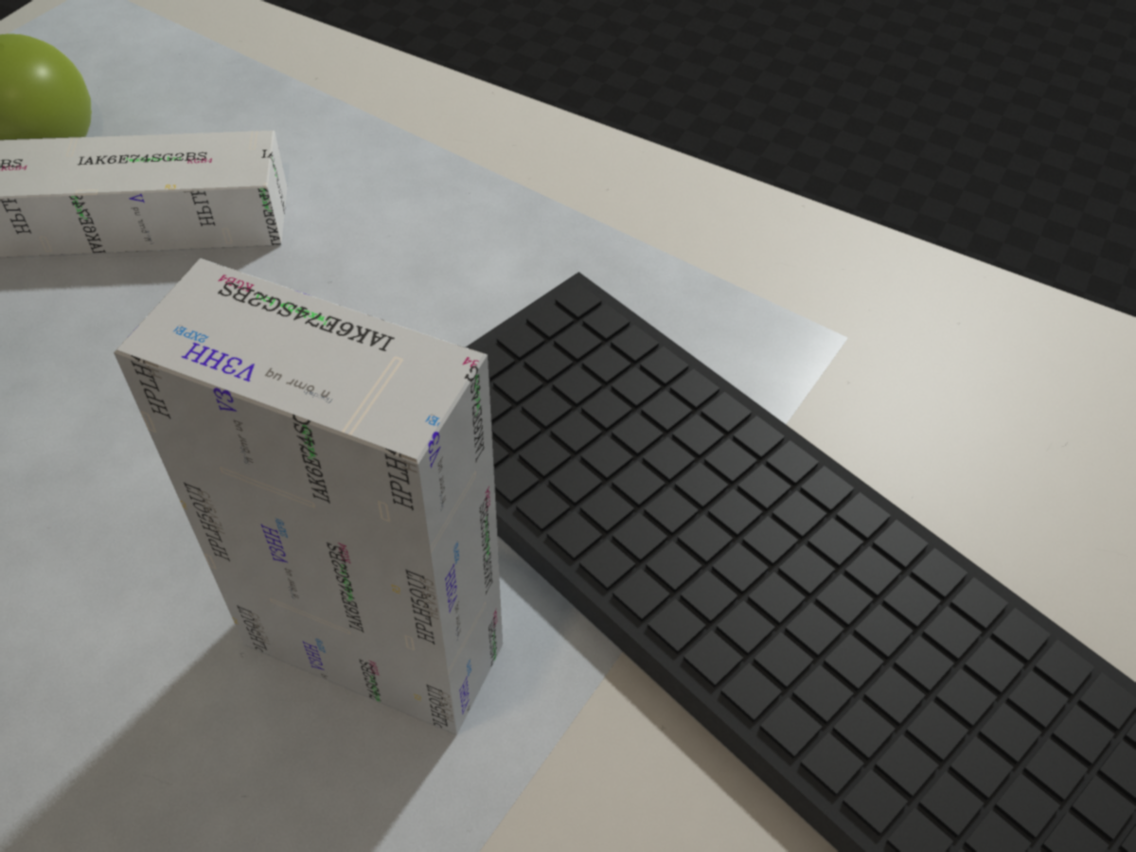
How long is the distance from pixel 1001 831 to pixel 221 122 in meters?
0.540

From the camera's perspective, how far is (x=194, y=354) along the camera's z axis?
305 mm

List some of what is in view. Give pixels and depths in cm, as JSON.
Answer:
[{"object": "keyboard", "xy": [796, 600], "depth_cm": 44.1}]

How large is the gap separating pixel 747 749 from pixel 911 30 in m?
2.031

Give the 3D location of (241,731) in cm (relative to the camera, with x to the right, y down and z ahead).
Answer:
(-12.3, 11.5, 42.0)

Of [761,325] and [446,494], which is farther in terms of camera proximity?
[761,325]

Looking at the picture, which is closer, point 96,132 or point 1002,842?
point 1002,842

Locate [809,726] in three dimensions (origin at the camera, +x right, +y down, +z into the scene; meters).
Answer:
(0.089, 0.110, 0.408)

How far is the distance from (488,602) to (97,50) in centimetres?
48.9

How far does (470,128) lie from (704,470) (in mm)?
282

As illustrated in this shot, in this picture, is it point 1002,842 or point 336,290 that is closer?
point 1002,842

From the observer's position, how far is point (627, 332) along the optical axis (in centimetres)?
52.8

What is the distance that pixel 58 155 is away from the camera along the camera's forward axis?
1.853ft

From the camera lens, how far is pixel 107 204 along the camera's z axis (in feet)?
1.815

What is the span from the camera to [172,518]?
1.570 ft

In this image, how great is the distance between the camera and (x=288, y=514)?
1.108 ft

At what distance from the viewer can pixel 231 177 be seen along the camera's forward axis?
21.93 inches

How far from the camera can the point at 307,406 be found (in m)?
0.295
